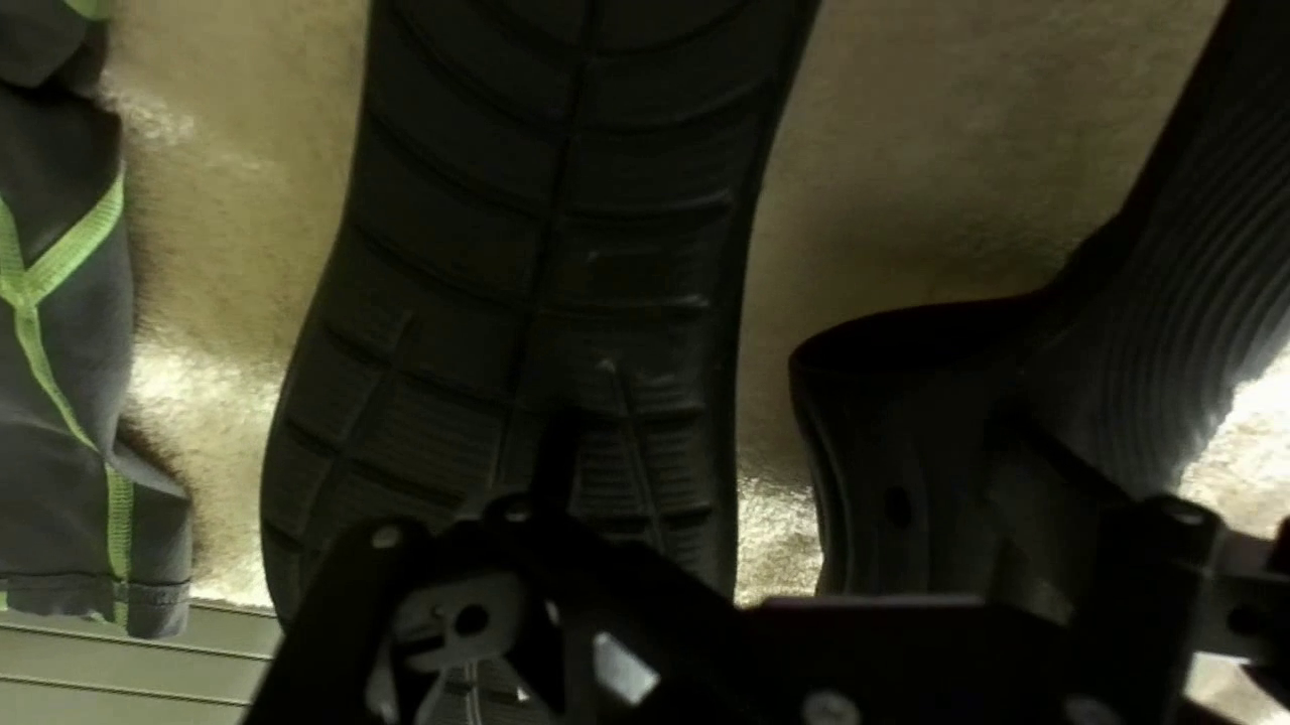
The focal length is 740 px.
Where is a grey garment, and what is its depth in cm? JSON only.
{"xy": [60, 134], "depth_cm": 17.7}
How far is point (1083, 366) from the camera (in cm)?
14.8
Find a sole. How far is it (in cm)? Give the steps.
Pixel: (530, 295)
Edge pixels: (323, 278), (737, 336)
Apparent size = √((737 - 323)² + (336 - 278)²) = 418 px
Actual size ≈ 8.9 cm
Depth = focal length · actual size / apparent size = 740 · 8.9 / 418 = 15.8 cm
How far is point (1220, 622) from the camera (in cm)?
11.4
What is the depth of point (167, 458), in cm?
24.1
